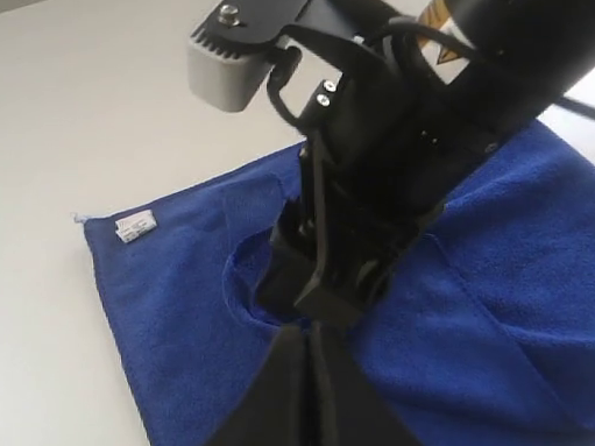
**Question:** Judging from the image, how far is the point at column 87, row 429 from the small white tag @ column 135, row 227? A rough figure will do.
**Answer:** Straight line: 0.14 m.

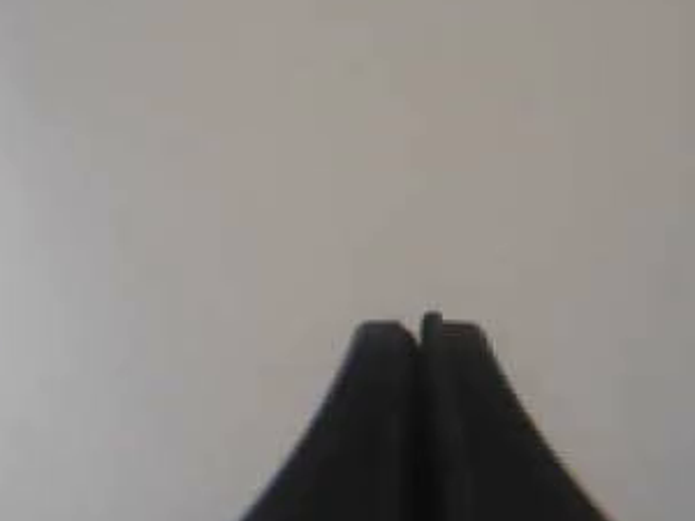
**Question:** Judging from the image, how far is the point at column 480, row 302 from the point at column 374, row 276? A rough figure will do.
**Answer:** Straight line: 0.03 m.

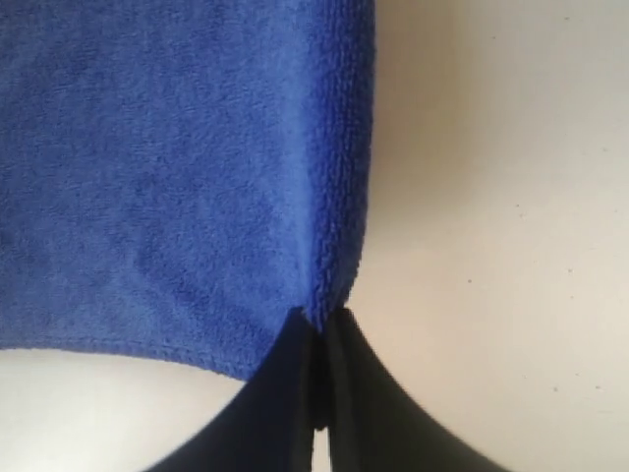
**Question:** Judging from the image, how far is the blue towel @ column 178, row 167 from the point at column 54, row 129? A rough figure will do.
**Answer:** Straight line: 0.04 m.

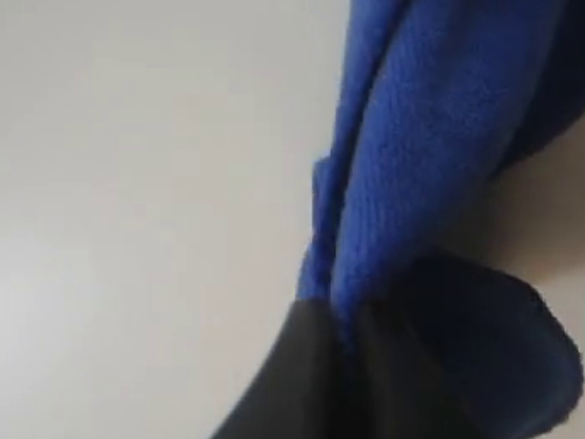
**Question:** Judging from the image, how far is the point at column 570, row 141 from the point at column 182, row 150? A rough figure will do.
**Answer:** Straight line: 0.16 m.

